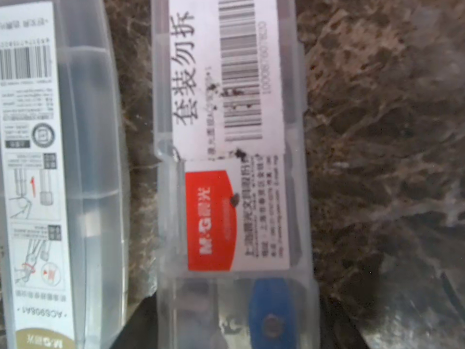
> Left or right: which way must the jaws travel to line up with the white label @ (24, 23)?
(1) left
(2) right
(1) left
> The white label @ (24, 23) — how far ahead of the fingertips along the approach axis?
(1) 20 millimetres
(2) 44 millimetres
(2) 44 millimetres
